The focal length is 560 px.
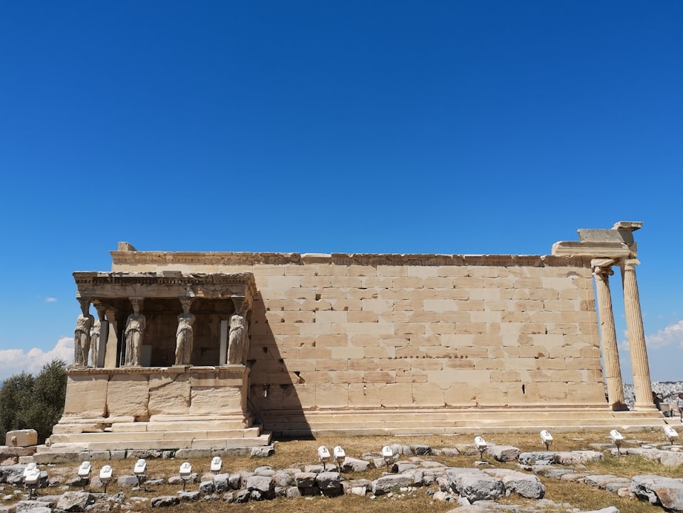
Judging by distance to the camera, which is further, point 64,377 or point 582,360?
point 64,377

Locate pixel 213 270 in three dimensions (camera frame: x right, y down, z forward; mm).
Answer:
(-3997, 446, 17564)

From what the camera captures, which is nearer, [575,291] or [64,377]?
[575,291]

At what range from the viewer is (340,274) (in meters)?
17.8

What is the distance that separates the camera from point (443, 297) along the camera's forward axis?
17920 mm

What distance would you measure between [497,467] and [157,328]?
1048 cm

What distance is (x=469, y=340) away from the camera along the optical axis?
1767cm

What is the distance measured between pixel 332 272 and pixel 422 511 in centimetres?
1067

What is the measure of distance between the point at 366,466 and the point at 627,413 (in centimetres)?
1101

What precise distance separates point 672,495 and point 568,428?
9.82 m

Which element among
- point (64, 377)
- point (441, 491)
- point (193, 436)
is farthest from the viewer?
point (64, 377)

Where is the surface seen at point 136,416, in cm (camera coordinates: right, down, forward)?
(-504, 394, 1383)

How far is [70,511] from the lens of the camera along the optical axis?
8117 mm

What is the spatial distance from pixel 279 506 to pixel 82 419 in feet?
24.7

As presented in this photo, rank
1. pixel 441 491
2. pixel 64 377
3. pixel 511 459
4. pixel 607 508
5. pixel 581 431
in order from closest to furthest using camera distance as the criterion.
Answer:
pixel 607 508
pixel 441 491
pixel 511 459
pixel 581 431
pixel 64 377

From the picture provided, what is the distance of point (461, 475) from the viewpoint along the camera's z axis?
326 inches

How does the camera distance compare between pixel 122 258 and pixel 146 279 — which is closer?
pixel 146 279

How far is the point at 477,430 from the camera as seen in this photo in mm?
16083

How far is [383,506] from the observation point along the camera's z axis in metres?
8.05

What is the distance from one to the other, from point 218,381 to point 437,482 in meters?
6.91

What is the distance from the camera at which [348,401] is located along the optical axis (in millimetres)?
16915

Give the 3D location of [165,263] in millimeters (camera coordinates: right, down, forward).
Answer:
(-5472, 238, 17562)

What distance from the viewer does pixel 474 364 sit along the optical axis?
57.6ft
